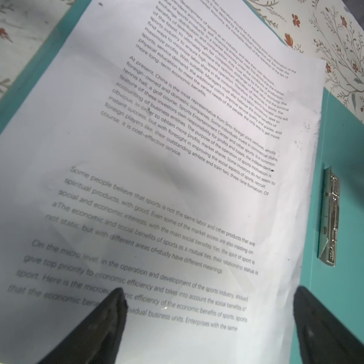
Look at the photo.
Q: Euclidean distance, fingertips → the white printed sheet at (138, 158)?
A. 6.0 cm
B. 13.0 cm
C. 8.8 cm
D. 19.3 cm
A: C.
